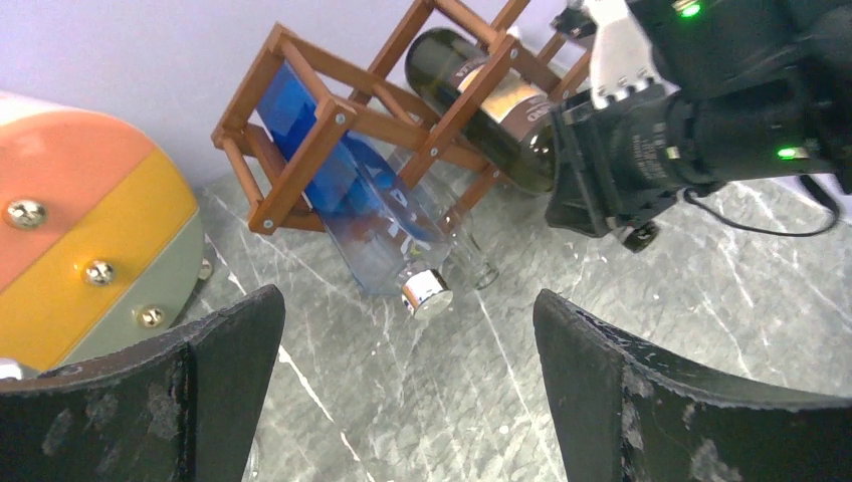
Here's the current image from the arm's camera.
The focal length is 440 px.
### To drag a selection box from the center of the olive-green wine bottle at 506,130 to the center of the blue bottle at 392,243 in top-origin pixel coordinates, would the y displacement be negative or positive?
positive

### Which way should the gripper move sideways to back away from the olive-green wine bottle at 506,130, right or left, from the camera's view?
left

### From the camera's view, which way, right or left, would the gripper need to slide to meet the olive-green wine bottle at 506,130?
right

